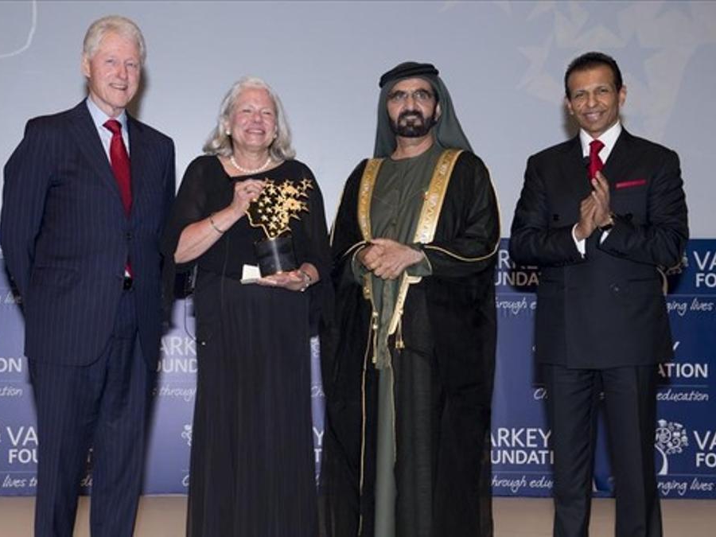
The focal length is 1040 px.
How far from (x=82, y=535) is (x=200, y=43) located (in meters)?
2.88

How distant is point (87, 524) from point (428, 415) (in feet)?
7.41

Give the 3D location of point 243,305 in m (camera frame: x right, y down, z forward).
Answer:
(-0.41, 0.13, 3.68)

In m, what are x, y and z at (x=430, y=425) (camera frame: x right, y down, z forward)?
(0.27, 0.59, 3.89)

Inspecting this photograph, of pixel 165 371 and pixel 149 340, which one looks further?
pixel 165 371

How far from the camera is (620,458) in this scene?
3835mm

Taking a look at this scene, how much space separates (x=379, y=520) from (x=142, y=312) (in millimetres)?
1214

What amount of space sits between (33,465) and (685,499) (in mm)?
3688

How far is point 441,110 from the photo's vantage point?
401 centimetres

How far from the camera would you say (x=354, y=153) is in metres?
6.21

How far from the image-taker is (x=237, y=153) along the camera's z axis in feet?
12.4

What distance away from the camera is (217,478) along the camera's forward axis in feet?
12.0

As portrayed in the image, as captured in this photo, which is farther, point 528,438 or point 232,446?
point 528,438

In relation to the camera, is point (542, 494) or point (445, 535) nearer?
point (445, 535)

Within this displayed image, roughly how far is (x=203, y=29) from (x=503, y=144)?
1.91 m

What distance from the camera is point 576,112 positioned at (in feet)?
12.9

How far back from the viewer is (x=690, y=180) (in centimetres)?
632

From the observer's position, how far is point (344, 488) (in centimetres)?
401

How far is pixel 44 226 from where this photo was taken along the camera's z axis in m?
3.44

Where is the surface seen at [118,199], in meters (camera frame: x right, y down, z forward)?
(-0.81, -0.23, 3.46)

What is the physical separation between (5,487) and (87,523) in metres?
0.77
